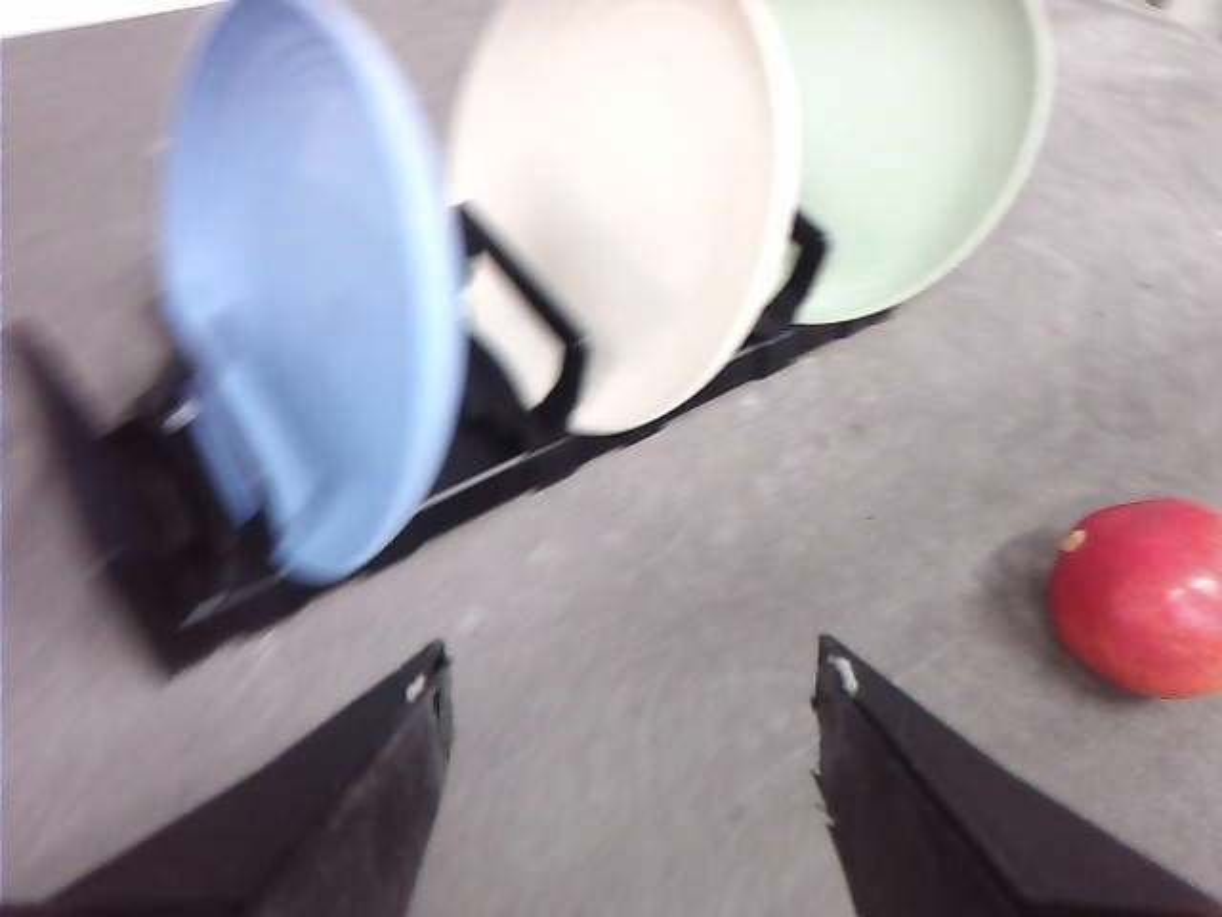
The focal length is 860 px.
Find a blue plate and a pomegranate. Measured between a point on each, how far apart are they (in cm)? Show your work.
Blue plate: pixel (312, 249), depth ≈ 32.8 cm
Pomegranate: pixel (1135, 591), depth ≈ 33.8 cm
Gap in the image plane ≈ 34.1 cm
Depth gap = 33.8 − 32.8 = 1.0 cm
Total distance = √(gap in the image plane² + depth gap²) = √(34.1² + 1.0²) = 34.1 cm
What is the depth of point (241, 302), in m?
0.374
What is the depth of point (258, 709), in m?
0.324
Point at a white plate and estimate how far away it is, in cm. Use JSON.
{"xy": [625, 148], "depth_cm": 38.8}
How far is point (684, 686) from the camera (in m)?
0.350
